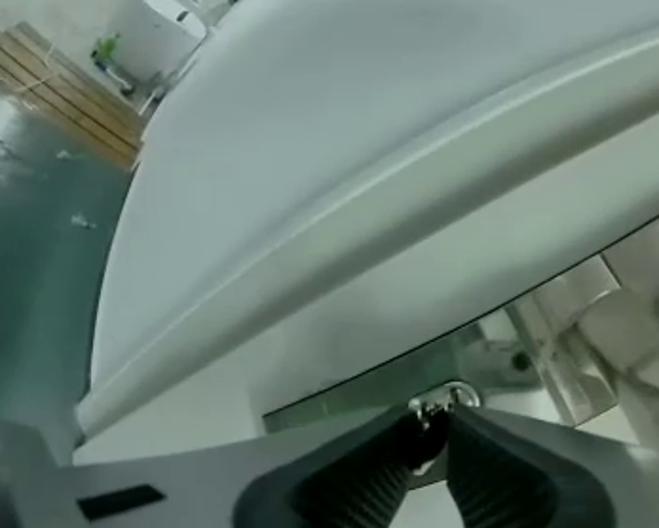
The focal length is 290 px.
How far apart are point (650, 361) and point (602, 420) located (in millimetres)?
33

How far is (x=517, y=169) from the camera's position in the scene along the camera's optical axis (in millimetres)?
171

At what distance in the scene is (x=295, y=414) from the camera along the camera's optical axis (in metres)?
0.176

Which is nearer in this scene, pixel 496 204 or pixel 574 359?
pixel 574 359

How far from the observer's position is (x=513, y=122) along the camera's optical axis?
0.180 m

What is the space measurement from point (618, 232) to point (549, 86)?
0.160 m

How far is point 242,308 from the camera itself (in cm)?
32.6

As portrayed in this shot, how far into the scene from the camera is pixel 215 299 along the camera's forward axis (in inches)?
14.03

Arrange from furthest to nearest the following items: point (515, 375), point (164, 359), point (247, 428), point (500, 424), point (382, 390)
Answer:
point (164, 359) → point (247, 428) → point (382, 390) → point (515, 375) → point (500, 424)

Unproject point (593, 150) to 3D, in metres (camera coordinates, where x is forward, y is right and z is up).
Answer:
(0.114, 0.147, 0.070)

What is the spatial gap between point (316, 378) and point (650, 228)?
0.209 meters

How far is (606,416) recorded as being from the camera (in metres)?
0.071

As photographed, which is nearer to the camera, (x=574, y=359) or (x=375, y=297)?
(x=574, y=359)

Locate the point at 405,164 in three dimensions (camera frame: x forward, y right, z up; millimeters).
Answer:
(231, 61, 85)

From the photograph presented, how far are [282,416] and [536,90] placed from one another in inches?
12.54

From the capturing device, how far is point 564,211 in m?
0.116

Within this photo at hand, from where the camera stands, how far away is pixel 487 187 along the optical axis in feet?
0.600
